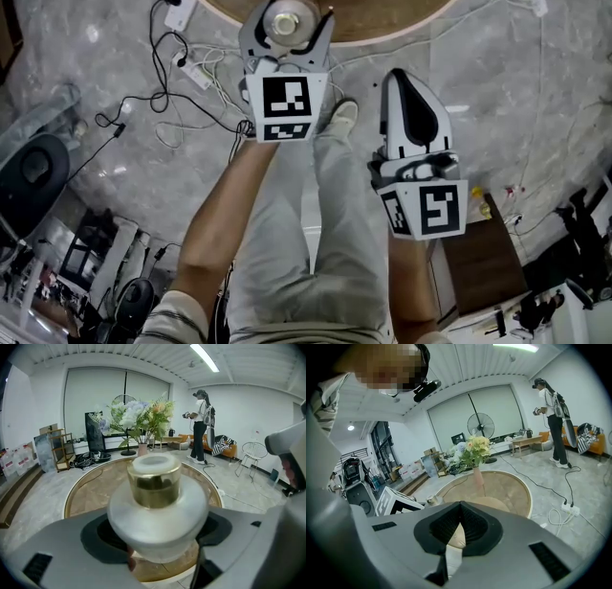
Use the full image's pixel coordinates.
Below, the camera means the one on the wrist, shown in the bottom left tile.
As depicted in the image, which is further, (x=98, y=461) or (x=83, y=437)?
(x=83, y=437)

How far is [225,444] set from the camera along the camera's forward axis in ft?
5.99

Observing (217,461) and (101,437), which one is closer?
(101,437)

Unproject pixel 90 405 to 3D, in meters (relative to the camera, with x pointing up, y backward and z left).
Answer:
(1.573, -1.515, 1.645)

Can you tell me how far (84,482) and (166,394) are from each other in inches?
142.61

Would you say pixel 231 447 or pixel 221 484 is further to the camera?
pixel 231 447

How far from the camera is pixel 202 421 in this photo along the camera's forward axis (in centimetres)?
129.9

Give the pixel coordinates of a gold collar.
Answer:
[156,490]

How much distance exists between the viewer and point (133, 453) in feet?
6.50

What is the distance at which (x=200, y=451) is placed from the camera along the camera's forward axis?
155.0 centimetres

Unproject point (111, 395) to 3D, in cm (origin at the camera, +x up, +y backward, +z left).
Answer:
(194.3, -165.5, 117.9)

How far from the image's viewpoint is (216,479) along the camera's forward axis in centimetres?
107.0

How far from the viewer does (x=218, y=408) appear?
2008 mm

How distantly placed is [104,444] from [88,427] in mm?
500

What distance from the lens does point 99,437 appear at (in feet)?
5.01

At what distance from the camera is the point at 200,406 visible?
3.863ft

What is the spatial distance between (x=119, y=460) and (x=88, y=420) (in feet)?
5.23

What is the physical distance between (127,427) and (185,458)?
1.85m
